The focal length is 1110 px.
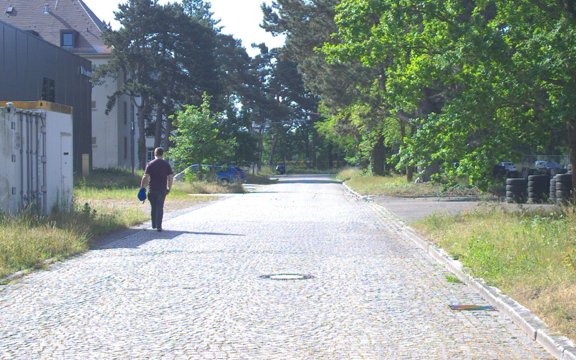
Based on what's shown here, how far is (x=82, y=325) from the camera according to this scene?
10691 mm

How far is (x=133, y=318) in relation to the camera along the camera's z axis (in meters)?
11.1

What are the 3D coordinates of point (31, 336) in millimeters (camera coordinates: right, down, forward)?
(-2318, 1400, 9969)

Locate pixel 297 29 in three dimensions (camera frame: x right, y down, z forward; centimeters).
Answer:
(45, -689, 5101)

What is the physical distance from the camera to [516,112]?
28559 millimetres

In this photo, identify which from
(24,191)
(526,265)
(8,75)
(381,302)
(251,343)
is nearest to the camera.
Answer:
(251,343)

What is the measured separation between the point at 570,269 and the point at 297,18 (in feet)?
117

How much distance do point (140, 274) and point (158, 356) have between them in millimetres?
6484

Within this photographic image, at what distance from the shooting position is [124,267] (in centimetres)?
1613

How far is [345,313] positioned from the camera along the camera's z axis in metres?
11.4

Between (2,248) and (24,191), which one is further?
(24,191)

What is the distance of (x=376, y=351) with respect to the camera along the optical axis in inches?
357

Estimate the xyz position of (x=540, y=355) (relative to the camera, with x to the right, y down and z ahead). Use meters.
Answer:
(2.08, 1.43, 9.10)

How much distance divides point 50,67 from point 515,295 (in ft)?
221

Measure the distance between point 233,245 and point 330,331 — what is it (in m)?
9.53

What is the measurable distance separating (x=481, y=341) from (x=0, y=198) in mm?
14167

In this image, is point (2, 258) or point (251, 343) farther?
point (2, 258)

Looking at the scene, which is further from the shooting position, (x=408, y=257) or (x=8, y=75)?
(x=8, y=75)

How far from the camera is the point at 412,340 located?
966 centimetres

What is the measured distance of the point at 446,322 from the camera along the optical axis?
10787 millimetres

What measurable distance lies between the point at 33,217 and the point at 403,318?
10594mm

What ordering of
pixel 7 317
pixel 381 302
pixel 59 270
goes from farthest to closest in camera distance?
pixel 59 270
pixel 381 302
pixel 7 317

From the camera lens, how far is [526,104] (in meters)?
25.7
